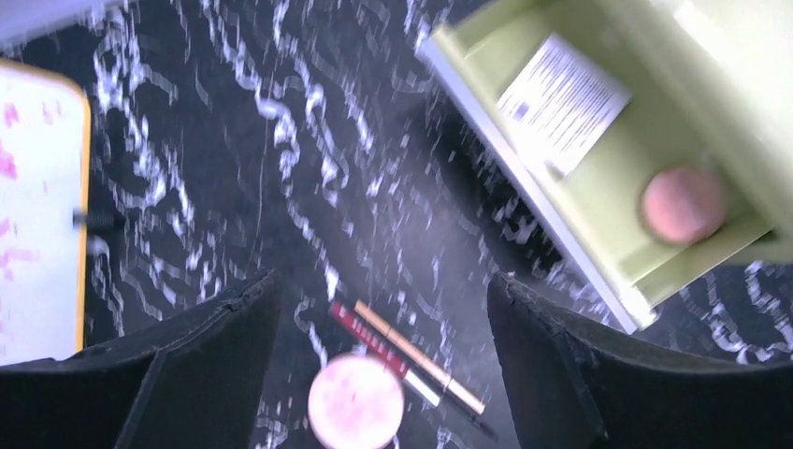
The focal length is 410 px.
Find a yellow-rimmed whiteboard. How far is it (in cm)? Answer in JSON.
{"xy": [37, 215], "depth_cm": 34.6}
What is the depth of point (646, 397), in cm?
5.7
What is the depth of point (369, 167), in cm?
40.1
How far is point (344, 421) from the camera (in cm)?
36.5
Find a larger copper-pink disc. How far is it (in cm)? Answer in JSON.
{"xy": [355, 403], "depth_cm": 36.6}
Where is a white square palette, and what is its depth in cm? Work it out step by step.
Pixel: (561, 104)
Edges: (520, 73), (600, 136)
Span in the image = sqrt((600 - 520)^2 + (136 - 73)^2) = 102 px
Physical span: about 7.8 cm
Distance = focal length * physical span / span in the image = 410 * 7.8 / 102 = 31.4 cm
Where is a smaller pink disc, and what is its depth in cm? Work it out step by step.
Pixel: (683, 207)
Edges: (662, 172), (706, 238)
Span in the image = sqrt((706 - 662)^2 + (238 - 172)^2) = 79 px
Physical span: about 5.9 cm
Distance = focal length * physical span / span in the image = 410 * 5.9 / 79 = 30.6 cm
